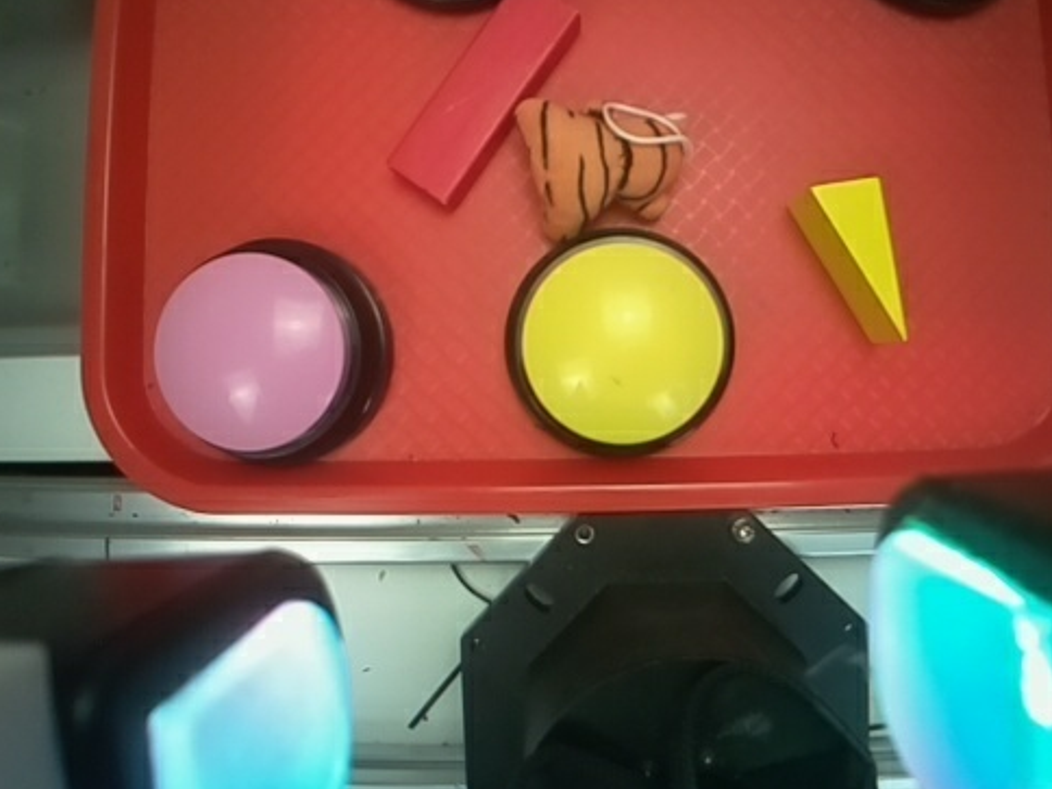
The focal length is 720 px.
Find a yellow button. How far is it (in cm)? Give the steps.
Location: (620, 342)
Edges: (509, 343), (731, 343)
Size in the image = 731 − 509 = 222 px
Physical size ≈ 7.9 cm
Distance from the camera = focal length × physical size / size in the image = 720 × 7.9 / 222 = 25.6 cm
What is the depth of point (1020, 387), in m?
0.287
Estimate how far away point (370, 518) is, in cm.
27.8
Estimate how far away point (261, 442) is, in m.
0.244
